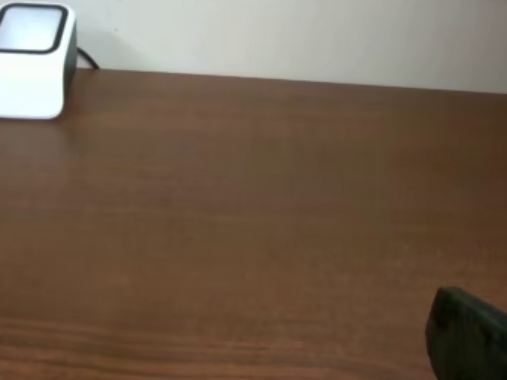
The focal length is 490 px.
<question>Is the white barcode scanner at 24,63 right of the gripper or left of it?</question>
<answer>left</answer>
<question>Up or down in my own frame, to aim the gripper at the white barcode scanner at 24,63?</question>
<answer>down</answer>
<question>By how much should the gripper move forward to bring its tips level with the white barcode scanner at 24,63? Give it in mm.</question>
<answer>388 mm</answer>
